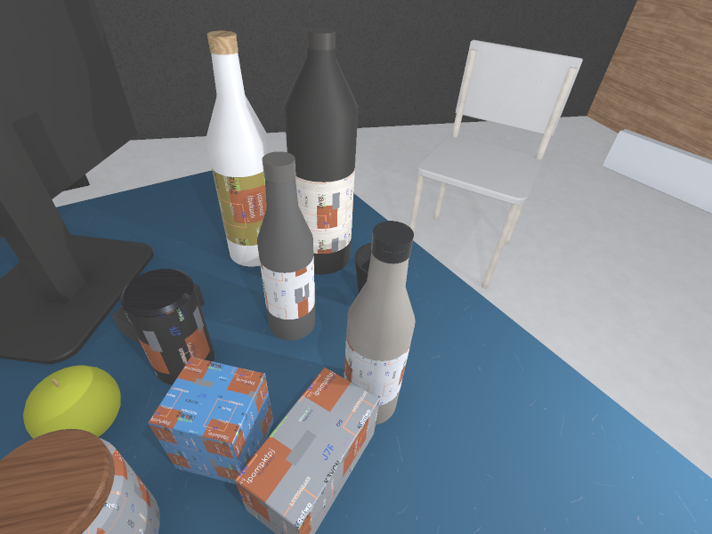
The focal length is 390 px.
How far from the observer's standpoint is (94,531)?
9.86 inches

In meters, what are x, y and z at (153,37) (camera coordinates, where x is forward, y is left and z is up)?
(2.305, 1.188, 1.345)

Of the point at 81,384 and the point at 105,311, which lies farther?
the point at 105,311

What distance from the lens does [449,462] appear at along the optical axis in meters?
0.392

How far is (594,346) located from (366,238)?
50.86 inches

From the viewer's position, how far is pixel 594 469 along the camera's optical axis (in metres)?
0.394

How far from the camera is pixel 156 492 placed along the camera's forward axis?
1.174ft

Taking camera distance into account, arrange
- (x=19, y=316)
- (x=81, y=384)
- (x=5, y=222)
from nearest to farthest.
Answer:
(x=81, y=384)
(x=5, y=222)
(x=19, y=316)

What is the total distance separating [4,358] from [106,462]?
0.984ft

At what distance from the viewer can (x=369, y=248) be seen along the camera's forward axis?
0.525m

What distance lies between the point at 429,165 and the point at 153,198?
3.685 feet

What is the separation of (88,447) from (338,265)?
37.7 cm

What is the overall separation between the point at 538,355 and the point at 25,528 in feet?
1.652

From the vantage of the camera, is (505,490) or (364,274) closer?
(505,490)

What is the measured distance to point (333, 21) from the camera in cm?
248.8

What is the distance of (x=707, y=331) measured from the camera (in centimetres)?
160.6

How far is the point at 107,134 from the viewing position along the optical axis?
583mm

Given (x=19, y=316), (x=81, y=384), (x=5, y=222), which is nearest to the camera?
(x=81, y=384)

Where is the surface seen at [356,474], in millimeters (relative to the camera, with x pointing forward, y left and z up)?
(378, 0, -200)

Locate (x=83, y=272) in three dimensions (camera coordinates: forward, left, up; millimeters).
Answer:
(530, 368, -8)

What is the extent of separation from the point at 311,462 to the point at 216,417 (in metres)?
0.085

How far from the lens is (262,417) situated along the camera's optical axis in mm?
373
